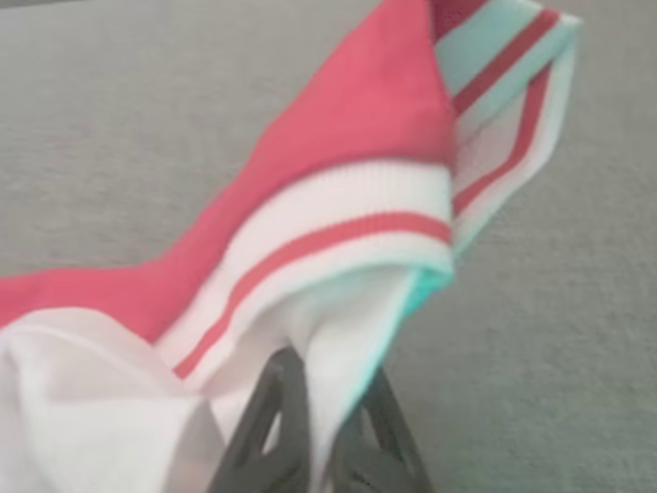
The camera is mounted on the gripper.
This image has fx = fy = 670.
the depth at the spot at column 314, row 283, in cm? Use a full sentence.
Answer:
The distance from the camera to the spot at column 314, row 283 is 9.7 cm.
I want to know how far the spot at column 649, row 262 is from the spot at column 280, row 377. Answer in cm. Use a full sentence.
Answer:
Measured in 3D, the distance from the spot at column 649, row 262 to the spot at column 280, row 377 is 16.7 cm.
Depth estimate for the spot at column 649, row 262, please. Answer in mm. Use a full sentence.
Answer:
The spot at column 649, row 262 appears at a camera distance of 217 mm.
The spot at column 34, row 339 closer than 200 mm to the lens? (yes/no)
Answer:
yes
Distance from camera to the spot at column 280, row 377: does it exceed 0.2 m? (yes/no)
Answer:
no
